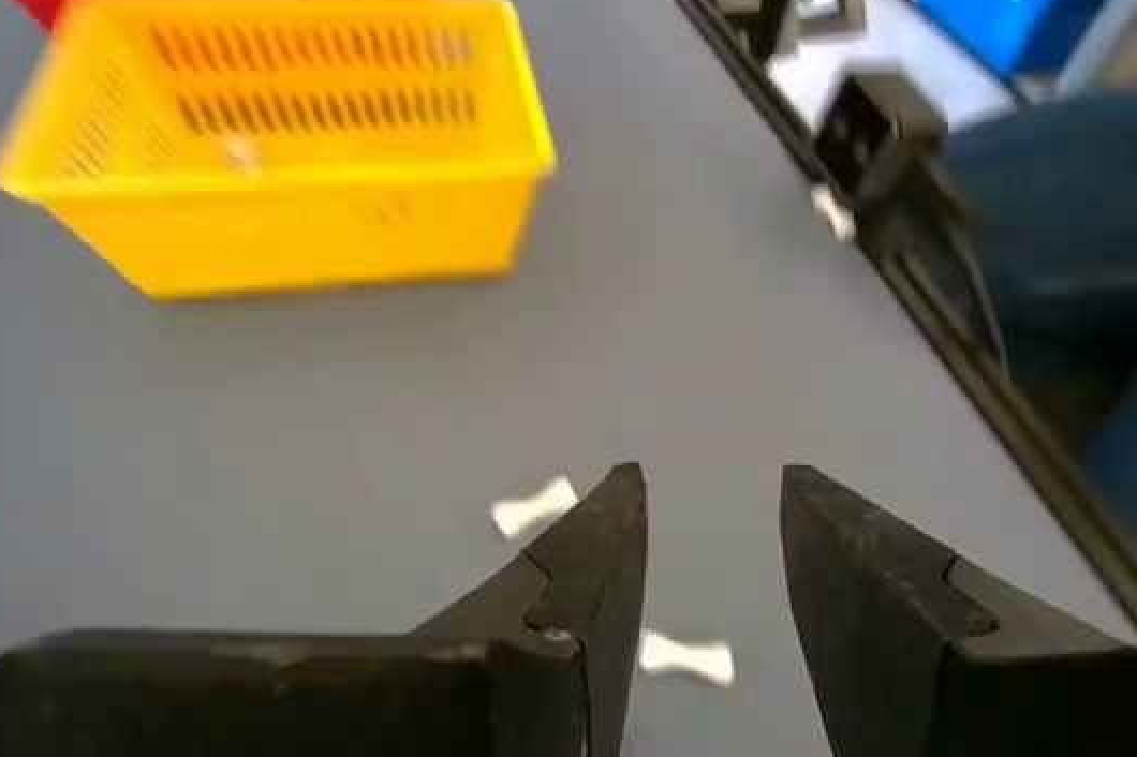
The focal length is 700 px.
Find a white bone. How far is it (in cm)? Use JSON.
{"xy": [520, 511], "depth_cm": 20.3}
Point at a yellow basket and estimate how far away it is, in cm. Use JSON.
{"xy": [275, 138], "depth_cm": 29.0}
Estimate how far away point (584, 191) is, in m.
0.298
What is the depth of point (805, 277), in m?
0.283
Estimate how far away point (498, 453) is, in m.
0.217
